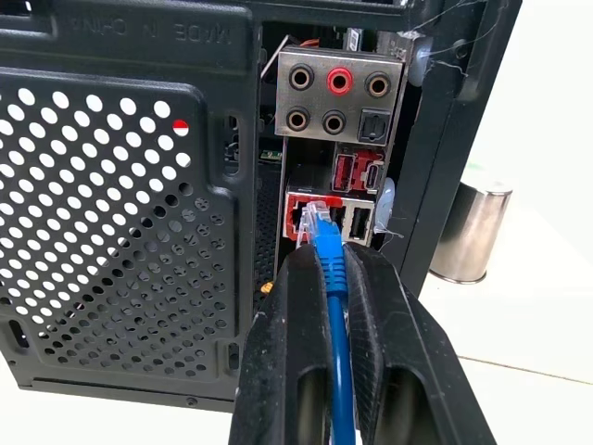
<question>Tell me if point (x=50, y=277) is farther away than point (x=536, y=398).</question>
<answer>no</answer>
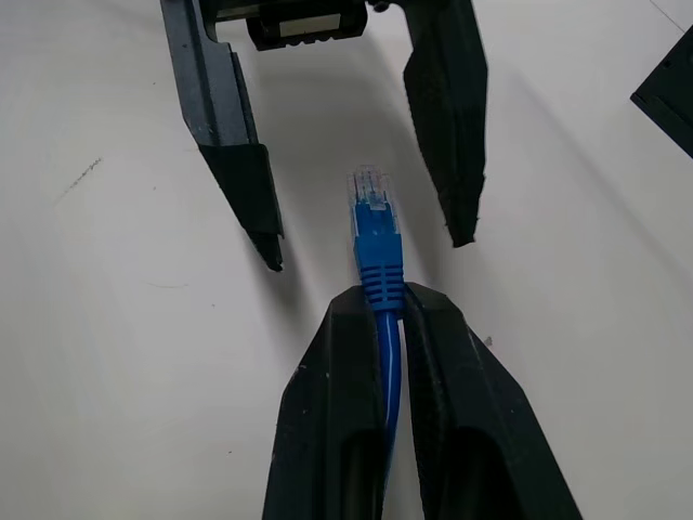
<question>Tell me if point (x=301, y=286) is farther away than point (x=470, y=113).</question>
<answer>yes</answer>
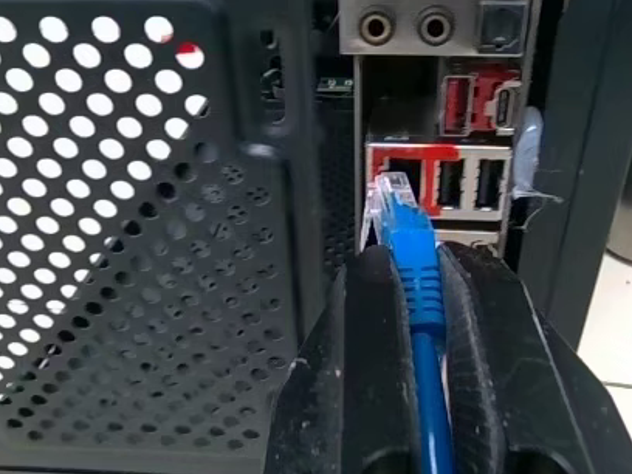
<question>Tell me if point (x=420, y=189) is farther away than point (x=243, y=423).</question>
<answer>no</answer>
